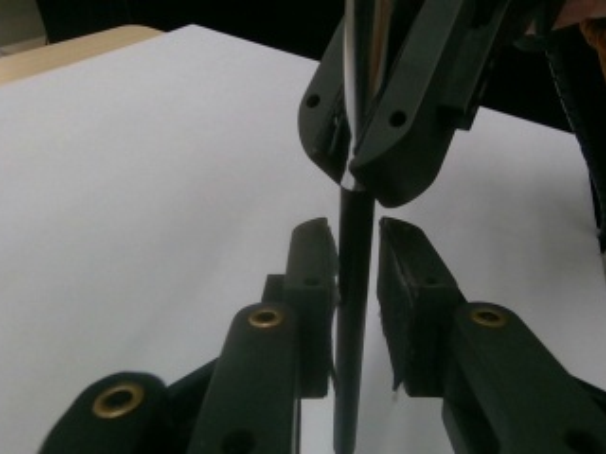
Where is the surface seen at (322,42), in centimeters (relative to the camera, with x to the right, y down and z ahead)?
(4.7, -43.3, 95.8)

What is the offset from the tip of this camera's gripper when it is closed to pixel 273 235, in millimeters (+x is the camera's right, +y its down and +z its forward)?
(-31, -2, 147)

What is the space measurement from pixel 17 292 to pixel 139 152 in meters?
0.14

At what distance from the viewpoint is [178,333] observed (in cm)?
19.9

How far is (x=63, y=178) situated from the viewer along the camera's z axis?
0.28 meters

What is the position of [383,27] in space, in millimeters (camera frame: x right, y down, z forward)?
(15, -38, 77)

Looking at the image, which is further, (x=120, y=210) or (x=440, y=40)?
(x=120, y=210)

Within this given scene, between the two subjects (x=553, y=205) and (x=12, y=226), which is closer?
(x=12, y=226)

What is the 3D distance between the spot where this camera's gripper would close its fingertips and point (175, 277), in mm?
140

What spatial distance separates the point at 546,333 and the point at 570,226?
4.85 inches

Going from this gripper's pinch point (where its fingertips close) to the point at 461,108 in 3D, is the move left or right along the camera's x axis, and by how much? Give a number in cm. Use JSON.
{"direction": "right", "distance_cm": 1.8}

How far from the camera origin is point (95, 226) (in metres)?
0.25

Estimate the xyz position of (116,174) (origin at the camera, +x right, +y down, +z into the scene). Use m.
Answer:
(-0.128, -0.036, 0.286)

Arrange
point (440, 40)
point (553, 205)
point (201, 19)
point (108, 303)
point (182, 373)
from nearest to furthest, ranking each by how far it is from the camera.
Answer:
1. point (440, 40)
2. point (182, 373)
3. point (108, 303)
4. point (553, 205)
5. point (201, 19)

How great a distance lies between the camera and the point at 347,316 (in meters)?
0.09

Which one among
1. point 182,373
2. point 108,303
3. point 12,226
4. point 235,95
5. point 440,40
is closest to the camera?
point 440,40

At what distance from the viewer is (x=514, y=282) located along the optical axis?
253 millimetres

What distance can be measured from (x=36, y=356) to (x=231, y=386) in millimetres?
167

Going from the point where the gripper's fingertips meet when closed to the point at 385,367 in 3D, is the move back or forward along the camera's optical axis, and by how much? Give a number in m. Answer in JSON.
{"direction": "forward", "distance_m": 0.085}

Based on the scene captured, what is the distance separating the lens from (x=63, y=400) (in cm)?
16.9

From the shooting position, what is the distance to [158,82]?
0.41 metres

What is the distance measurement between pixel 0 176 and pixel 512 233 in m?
0.35

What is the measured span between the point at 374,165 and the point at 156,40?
50.1 centimetres

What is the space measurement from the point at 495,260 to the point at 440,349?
214mm

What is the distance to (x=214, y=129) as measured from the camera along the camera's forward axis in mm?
349

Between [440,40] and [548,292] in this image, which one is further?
[548,292]

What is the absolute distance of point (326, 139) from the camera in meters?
0.08
